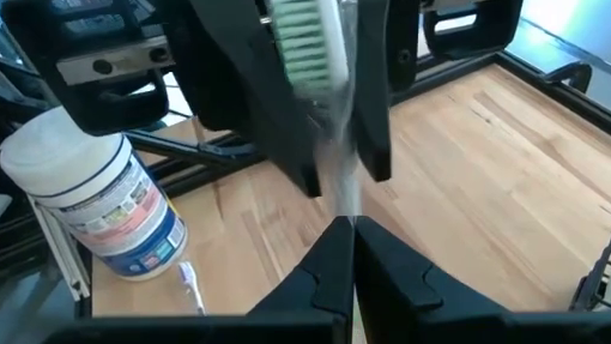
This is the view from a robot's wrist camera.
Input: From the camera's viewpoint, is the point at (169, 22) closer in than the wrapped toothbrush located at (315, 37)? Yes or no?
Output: no
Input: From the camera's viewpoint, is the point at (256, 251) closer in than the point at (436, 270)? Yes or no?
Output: no
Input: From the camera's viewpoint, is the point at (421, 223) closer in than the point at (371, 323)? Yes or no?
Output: no
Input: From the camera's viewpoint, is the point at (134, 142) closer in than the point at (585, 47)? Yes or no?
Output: yes
